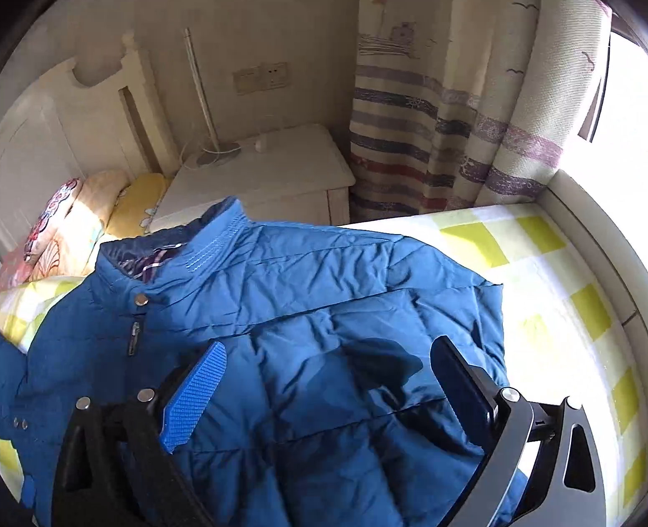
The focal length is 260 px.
Estimate the real-world distance between the point at (502, 86) and the point at (315, 297). Round it. Spell it out. Twenty-nine centimetres.
How much distance separates the camera from the point at (284, 52)? Round it. Spell it out. Sixty-one centimetres.
What's the as-the-crow-flies distance from the point at (251, 397) to the point at (284, 52)? Round it. Spell it out. Eighty-nine centimetres.
Depth to the point at (251, 397), please. Round it. Spell it out. Thirteen centimetres.
Work out which of the point at (314, 221) and the point at (258, 336) is closer to the camera. The point at (258, 336).
